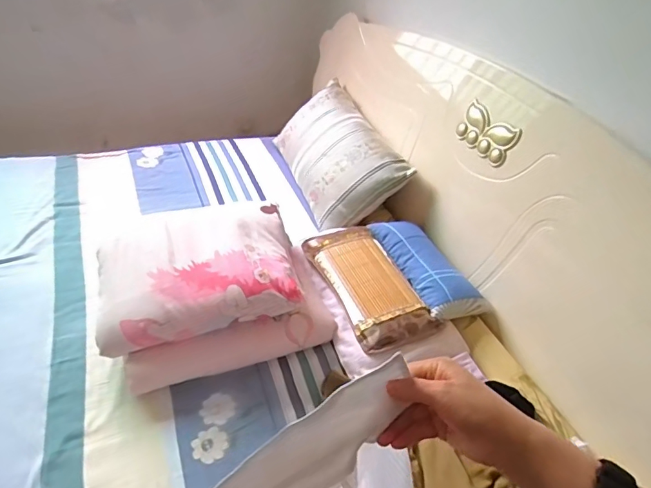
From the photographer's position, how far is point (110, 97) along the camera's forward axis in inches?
90.73

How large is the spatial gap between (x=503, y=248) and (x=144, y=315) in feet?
2.977

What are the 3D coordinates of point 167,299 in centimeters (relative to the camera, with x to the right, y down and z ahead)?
(-34.8, 12.2, 101.7)

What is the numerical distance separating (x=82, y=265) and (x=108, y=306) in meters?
0.367

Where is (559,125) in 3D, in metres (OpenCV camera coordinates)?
(0.536, -0.271, 1.054)

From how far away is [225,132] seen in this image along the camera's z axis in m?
2.638

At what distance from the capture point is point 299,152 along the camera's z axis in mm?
1711

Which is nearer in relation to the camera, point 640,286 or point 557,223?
point 640,286

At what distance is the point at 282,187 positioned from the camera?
173.0 cm

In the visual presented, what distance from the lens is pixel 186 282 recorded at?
104.5cm

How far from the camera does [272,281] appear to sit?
3.492 ft

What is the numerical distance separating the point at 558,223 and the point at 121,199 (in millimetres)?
1331

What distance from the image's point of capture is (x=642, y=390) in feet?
3.292

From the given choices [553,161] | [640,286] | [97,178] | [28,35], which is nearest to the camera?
[640,286]

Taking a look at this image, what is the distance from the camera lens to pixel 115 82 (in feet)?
7.500

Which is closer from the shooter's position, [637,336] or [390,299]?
[637,336]

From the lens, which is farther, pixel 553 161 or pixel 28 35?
pixel 28 35

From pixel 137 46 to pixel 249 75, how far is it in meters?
0.644

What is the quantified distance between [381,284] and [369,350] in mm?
189

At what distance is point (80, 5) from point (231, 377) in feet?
6.143

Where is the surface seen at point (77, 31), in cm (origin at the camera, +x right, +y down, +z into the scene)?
(-113.4, -96.9, 210.2)

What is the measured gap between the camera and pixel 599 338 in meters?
1.059

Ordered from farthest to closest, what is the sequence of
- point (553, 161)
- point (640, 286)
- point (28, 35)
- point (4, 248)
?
1. point (28, 35)
2. point (4, 248)
3. point (553, 161)
4. point (640, 286)
